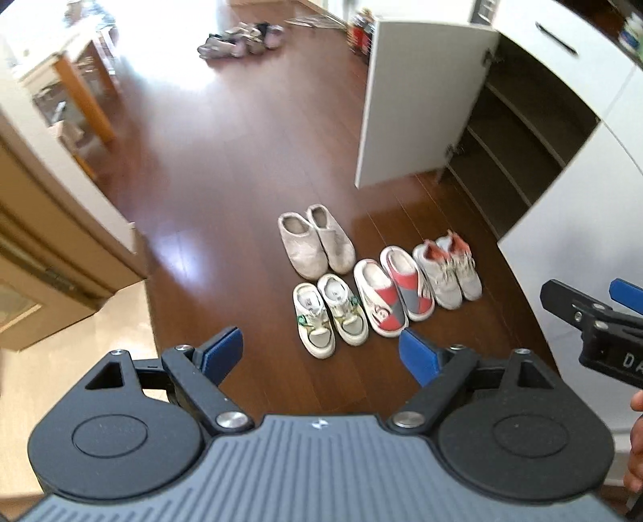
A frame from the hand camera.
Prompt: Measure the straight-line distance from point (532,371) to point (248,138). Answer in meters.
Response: approx. 1.431 m

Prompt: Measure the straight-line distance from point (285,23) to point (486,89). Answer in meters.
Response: approx. 2.062 m

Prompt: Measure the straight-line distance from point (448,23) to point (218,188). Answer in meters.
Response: approx. 1.030 m

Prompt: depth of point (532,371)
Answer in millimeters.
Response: approx. 77 mm

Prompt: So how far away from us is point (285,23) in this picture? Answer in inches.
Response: approx. 75.7 in

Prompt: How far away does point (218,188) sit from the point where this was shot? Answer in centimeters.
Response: approx. 116.9 cm

